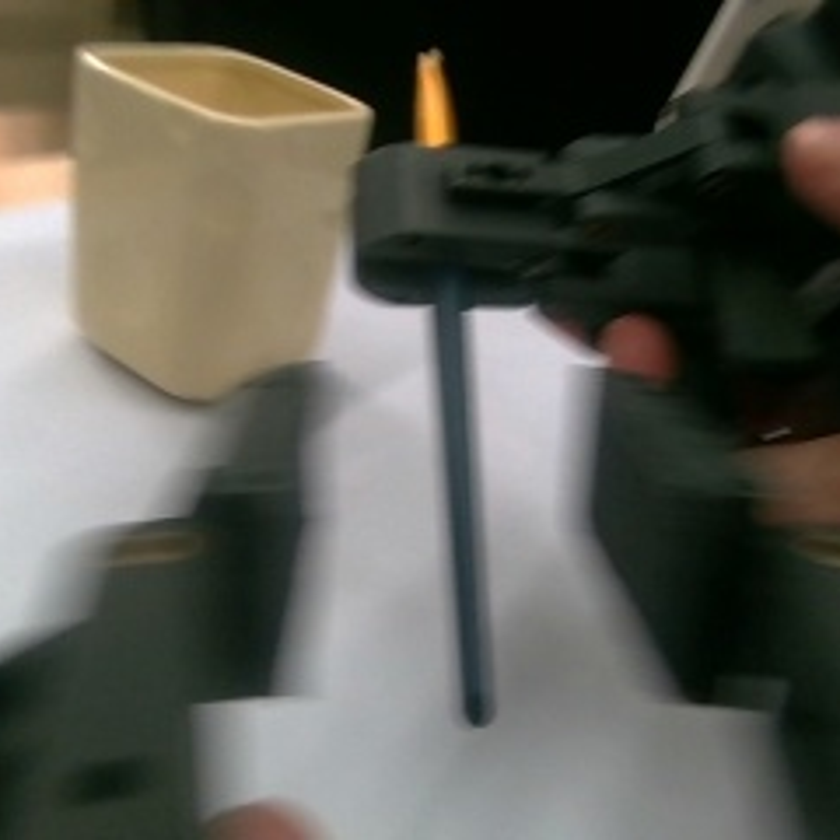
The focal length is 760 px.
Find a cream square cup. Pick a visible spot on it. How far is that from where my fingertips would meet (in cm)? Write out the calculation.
Where the fingertips would meet: pixel (443, 463), depth ≈ 11.2 cm
Cream square cup: pixel (218, 145), depth ≈ 22.7 cm
Ahead = object depth − fingertip depth = 22.7 − 11.2 = 11.5 cm
Right of the fingertips ≈ -5.6 cm
Down from the fingertips ≈ -8.8 cm
Total distance = √(ahead² + right² + down²) = √(11.5² + (-5.6)² + (-8.8)²) = 15.5 cm
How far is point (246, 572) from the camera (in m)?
0.079
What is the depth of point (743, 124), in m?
0.131
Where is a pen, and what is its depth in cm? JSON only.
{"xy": [453, 306], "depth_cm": 15.2}
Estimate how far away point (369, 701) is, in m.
0.202
